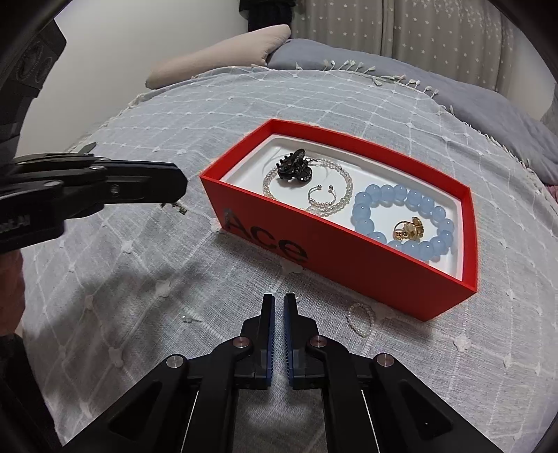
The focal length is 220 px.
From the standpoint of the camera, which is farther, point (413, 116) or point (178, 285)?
point (413, 116)

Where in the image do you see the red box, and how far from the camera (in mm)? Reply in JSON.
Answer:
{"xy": [348, 264], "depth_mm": 117}

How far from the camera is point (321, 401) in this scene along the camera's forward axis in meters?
0.097

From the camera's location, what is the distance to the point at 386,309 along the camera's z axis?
0.127 meters

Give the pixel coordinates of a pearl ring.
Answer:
(361, 319)

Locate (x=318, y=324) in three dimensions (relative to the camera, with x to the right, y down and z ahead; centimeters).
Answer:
(2.4, 4.9, 12.6)

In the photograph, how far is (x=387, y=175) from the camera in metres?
0.142

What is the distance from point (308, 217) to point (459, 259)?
99 millimetres

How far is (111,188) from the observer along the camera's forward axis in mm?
70

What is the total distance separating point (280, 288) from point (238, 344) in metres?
0.068

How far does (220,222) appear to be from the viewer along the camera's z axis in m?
0.167

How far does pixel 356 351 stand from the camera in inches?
4.48

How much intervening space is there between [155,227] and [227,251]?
82 millimetres

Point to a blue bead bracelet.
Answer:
[400,216]

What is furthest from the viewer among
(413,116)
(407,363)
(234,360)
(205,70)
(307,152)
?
(205,70)

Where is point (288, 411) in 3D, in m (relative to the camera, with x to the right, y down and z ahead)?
(0.005, 0.094, 0.095)

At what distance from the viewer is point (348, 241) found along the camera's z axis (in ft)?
0.334

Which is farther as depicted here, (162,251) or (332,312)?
(162,251)

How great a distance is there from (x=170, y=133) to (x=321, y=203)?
32.4 centimetres

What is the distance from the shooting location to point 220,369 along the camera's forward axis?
0.206ft
